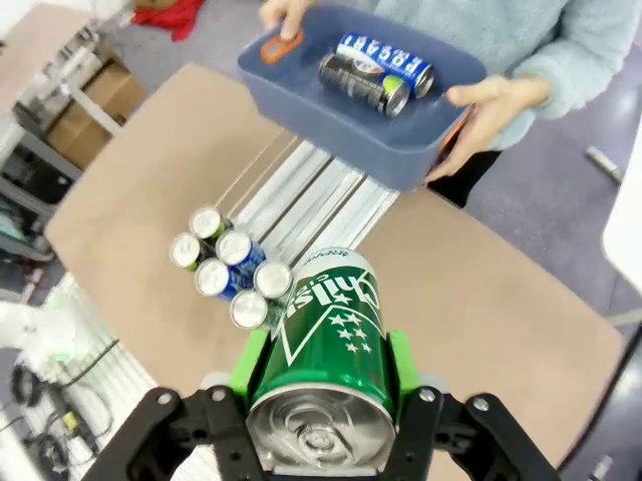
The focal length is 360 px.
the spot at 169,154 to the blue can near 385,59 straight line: 53.3 cm
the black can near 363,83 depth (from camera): 41.3 cm
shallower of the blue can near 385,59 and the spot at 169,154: the blue can near 385,59
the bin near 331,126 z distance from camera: 37.8 cm
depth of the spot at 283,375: 10.2 cm
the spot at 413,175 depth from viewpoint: 37.6 cm
